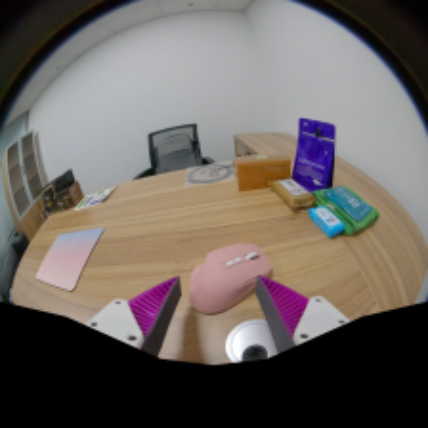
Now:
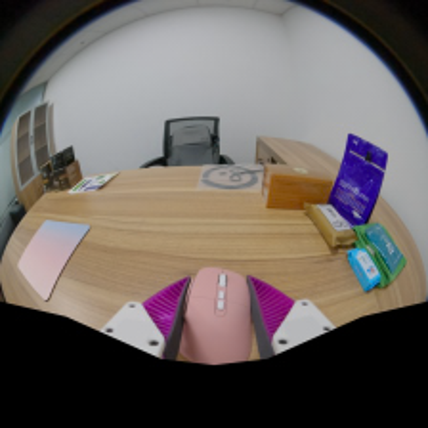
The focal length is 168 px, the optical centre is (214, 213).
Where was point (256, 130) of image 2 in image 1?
[233, 130]
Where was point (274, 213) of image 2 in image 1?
[245, 193]
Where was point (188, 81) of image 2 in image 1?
[163, 93]
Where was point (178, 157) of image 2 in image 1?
[165, 165]
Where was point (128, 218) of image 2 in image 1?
[134, 216]
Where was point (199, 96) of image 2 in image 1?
[176, 106]
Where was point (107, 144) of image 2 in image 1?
[97, 164]
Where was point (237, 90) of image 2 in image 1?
[210, 95]
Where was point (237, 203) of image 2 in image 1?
[216, 191]
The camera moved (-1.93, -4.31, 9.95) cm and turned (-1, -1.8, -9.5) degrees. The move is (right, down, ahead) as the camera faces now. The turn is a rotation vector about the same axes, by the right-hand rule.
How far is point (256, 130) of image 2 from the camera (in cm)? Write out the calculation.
Match in image 1: (233, 130)
Lens distortion: too large to triangulate
Depth ≈ 144.2 cm
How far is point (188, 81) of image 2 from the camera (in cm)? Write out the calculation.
Match in image 1: (163, 93)
Lens distortion: too large to triangulate
Depth ≈ 119.1 cm
